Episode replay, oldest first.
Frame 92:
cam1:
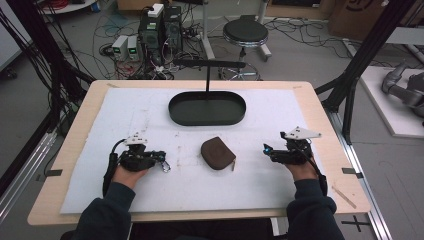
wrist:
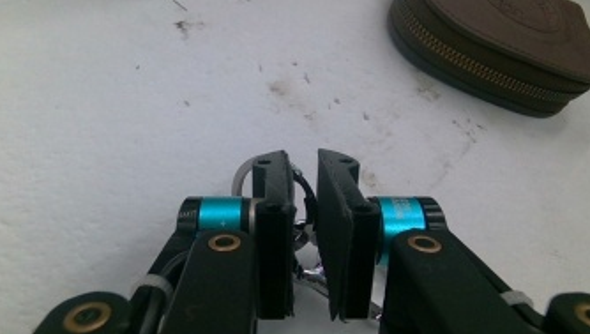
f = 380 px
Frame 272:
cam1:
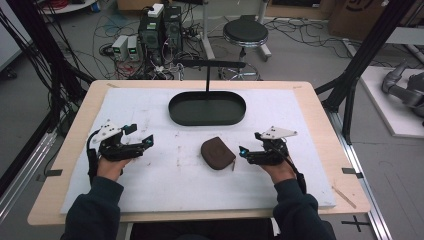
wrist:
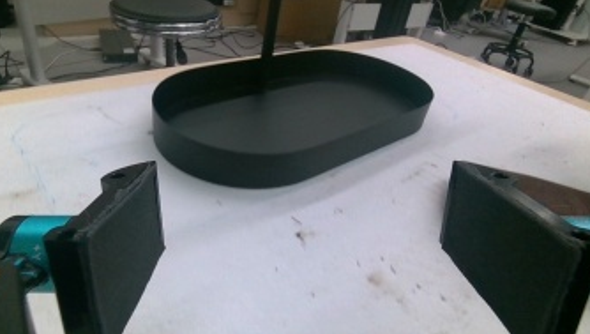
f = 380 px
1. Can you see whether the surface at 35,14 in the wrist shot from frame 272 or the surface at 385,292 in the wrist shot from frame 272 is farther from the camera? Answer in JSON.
{"value": "surface at 35,14 in the wrist shot from frame 272"}
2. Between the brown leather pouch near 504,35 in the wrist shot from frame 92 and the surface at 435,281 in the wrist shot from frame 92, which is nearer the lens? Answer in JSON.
{"value": "surface at 435,281 in the wrist shot from frame 92"}
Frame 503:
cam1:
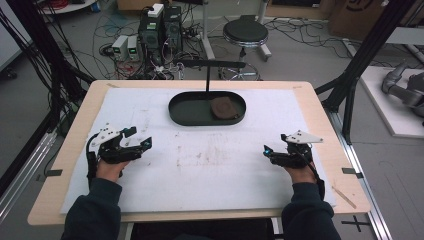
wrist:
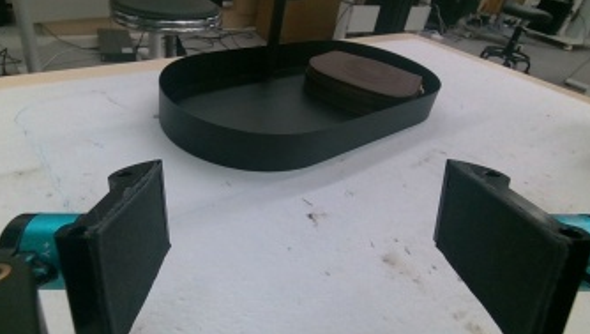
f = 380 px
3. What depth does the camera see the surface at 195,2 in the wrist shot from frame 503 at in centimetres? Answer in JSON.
{"value_cm": 113}
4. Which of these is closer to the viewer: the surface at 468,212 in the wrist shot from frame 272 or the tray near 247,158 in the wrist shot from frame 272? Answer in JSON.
{"value": "surface at 468,212 in the wrist shot from frame 272"}
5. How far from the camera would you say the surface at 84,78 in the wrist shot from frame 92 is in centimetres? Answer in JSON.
{"value_cm": 14}
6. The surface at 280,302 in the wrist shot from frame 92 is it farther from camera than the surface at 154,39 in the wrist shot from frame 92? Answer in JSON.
{"value": false}
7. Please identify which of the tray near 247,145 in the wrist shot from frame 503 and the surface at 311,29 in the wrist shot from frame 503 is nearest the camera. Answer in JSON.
{"value": "tray near 247,145 in the wrist shot from frame 503"}
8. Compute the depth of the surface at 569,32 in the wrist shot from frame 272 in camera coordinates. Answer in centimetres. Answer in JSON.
{"value_cm": 401}
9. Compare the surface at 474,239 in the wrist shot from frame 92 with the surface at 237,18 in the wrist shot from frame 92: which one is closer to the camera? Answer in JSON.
{"value": "surface at 474,239 in the wrist shot from frame 92"}
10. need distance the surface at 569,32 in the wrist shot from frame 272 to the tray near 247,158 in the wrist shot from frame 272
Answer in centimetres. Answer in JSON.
{"value_cm": 483}
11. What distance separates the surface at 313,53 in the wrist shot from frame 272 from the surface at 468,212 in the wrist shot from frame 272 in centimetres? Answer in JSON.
{"value_cm": 38}
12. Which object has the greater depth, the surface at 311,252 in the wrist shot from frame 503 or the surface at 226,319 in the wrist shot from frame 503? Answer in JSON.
{"value": "surface at 311,252 in the wrist shot from frame 503"}
